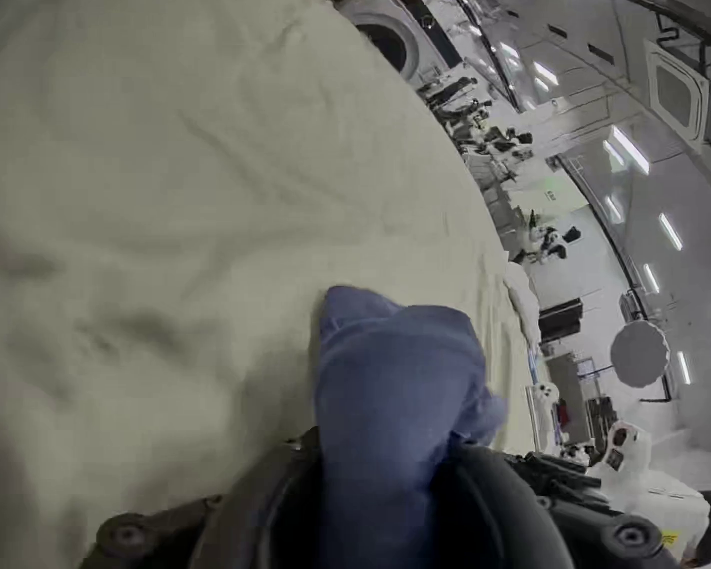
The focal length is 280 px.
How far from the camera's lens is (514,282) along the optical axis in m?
0.692

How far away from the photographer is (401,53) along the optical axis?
42.31 inches

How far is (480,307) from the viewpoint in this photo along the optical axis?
38.6cm

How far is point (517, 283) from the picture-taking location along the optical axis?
0.701 meters

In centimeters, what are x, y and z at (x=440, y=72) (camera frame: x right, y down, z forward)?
(40.1, -107.2, 113.5)

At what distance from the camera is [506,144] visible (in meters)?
3.401

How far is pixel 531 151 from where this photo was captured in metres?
4.788

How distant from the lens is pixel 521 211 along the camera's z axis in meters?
3.964

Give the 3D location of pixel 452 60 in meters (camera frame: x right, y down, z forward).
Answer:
(0.453, -1.122, 1.081)

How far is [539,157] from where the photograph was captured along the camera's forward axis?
4817 millimetres

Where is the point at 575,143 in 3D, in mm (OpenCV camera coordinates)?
(4578, -3122, 4377)

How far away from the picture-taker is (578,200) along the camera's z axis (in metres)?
3.646
